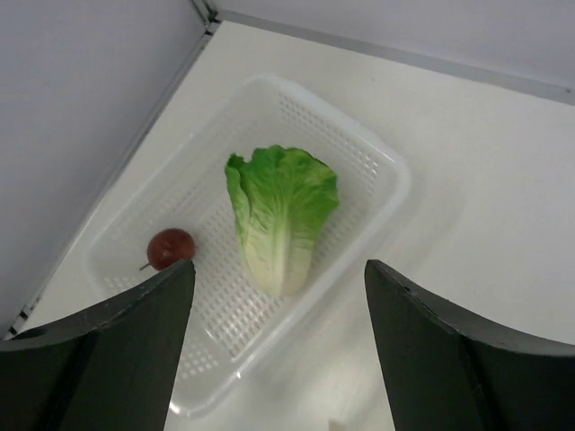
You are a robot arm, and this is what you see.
Input: Estimate how much forward motion is left before the fingertips draw level with the lettuce.
Output: 16.9 cm
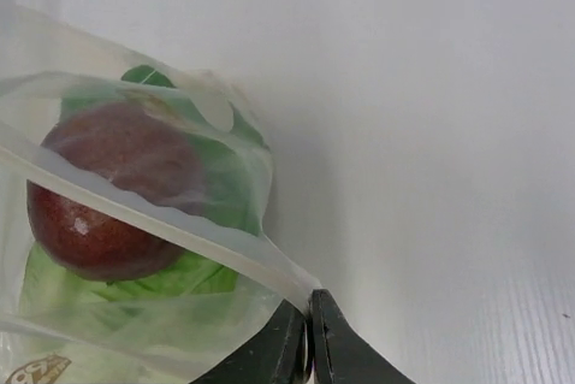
Input: Estimate how much forward motion is left before the fingertips draw level with the red fruit located at (x=96, y=237).
Output: 3.0 cm
